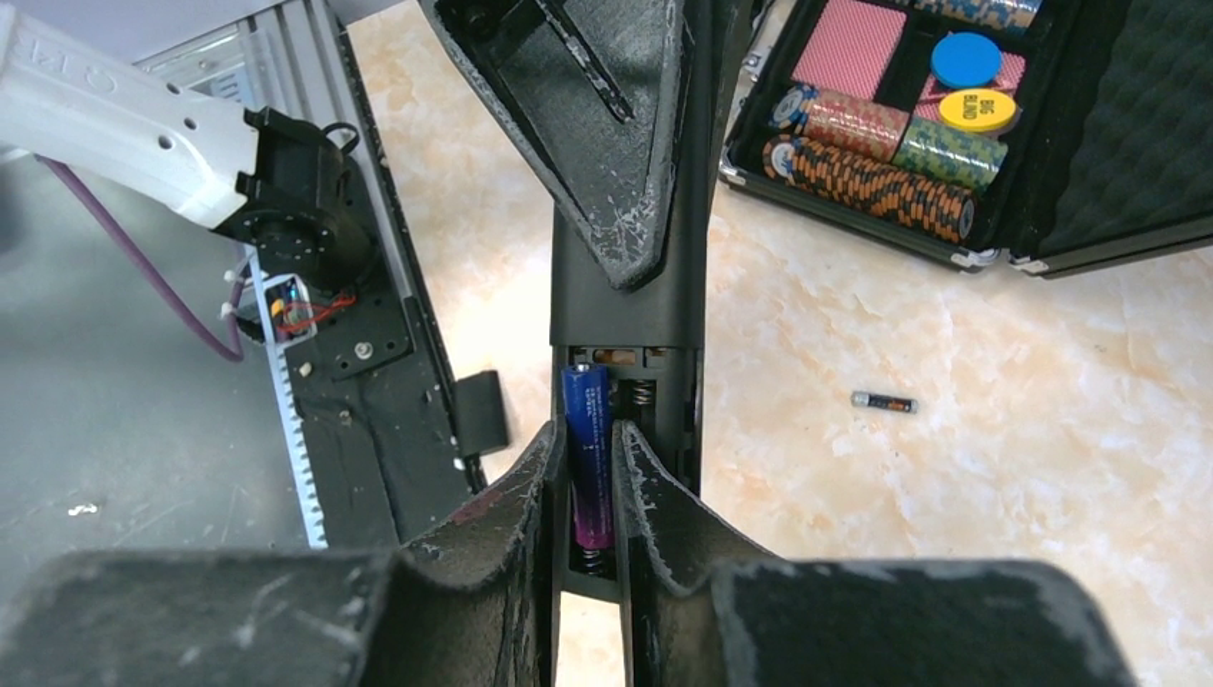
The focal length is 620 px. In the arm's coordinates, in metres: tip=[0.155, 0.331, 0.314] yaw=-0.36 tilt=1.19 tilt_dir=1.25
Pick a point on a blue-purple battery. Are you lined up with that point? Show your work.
Blue-purple battery: pixel (587, 458)
Where the gripper would land if it went straight down: (590, 433)
Gap right in the image ≈ 0.001 m
Gap up in the image ≈ -0.007 m
Image right, in the arm's axes = (cos(yaw), sin(yaw)) = (cos(-0.36), sin(-0.36)) = (0.936, -0.352)
Image up, in the arm's axes = (-sin(yaw), cos(yaw)) = (0.352, 0.936)
Move = gap right × image right + gap up × image up = 0.001 × (0.936, -0.352) + (-0.007) × (0.352, 0.936) = (-0.002, -0.007) m
Goal = tip + move = (0.155, 0.331) + (-0.002, -0.007) = (0.153, 0.324) m
Distance to move = √((-0.002)² + (-0.007)²) = 0.007 m
Lined up (within 0.02 m)? 0.007 < 0.02, so yes
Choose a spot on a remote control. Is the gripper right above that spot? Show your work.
Remote control: pixel (665, 308)
Where the gripper would land if it went straight down: (590, 433)
Gap right in the image ≈ 0.020 m
Gap up in the image ≈ 0.024 m
Image right, in the arm's axes = (cos(yaw), sin(yaw)) = (cos(-0.36), sin(-0.36)) = (0.936, -0.352)
Image up, in the arm's axes = (-sin(yaw), cos(yaw)) = (0.352, 0.936)
Move = gap right × image right + gap up × image up = 0.020 × (0.936, -0.352) + 0.024 × (0.352, 0.936) = (0.027, 0.015) m
Goal = tip + move = (0.155, 0.331) + (0.027, 0.015) = (0.182, 0.346) m
Distance to move = √(0.027² + 0.015²) = 0.031 m
Lined up (within 0.02 m)? 0.031 ≥ 0.02, so no
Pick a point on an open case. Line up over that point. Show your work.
Open case: pixel (1130, 129)
Where the gripper would land if it went straight down: (590, 433)
Gap right in the image ≈ 0.319 m
Gap up in the image ≈ 0.228 m
Image right, in the arm's axes = (cos(yaw), sin(yaw)) = (cos(-0.36), sin(-0.36)) = (0.936, -0.352)
Image up, in the arm's axes = (-sin(yaw), cos(yaw)) = (0.352, 0.936)
Move = gap right × image right + gap up × image up = 0.319 × (0.936, -0.352) + 0.228 × (0.352, 0.936) = (0.379, 0.101) m
Goal = tip + move = (0.155, 0.331) + (0.379, 0.101) = (0.534, 0.432) m
Distance to move = √(0.379² + 0.101²) = 0.392 m
Lined up already (within 0.02 m)? 0.392 ≥ 0.02, so no
